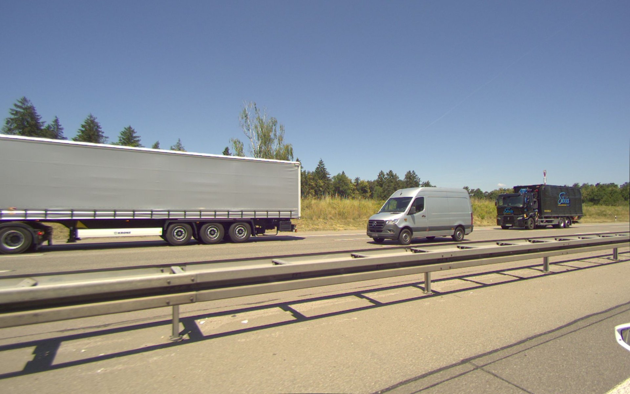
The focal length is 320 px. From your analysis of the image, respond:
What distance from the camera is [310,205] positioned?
57.3 feet

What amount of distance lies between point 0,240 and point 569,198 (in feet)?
140

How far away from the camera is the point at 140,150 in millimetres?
13351

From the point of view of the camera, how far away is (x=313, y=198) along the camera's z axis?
17.5 meters

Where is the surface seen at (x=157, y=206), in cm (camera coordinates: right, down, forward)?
(-676, 27, 1371)

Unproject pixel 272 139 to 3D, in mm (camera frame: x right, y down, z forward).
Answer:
(-6363, -8177, 45607)

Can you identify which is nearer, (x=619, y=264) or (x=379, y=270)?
(x=379, y=270)

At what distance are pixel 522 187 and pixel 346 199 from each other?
53.5ft

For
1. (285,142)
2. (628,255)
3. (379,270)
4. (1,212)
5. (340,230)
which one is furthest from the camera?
(285,142)

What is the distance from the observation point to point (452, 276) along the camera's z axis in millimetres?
6696

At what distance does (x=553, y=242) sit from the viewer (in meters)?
7.03

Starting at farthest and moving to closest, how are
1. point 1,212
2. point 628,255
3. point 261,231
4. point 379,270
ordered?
point 261,231 > point 1,212 > point 628,255 > point 379,270

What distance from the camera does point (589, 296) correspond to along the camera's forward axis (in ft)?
17.0

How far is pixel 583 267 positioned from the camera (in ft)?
25.7

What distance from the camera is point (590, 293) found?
214 inches

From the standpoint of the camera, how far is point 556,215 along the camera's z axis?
31465 millimetres

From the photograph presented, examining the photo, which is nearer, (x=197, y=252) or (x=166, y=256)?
(x=166, y=256)

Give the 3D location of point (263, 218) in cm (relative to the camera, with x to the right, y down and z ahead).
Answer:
(-266, 90, 1606)

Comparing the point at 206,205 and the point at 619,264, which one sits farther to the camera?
the point at 206,205

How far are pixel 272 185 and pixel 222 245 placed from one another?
4.45 m

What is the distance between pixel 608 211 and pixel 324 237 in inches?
2734

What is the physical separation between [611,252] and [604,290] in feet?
18.2

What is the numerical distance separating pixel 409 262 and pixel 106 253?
394 inches
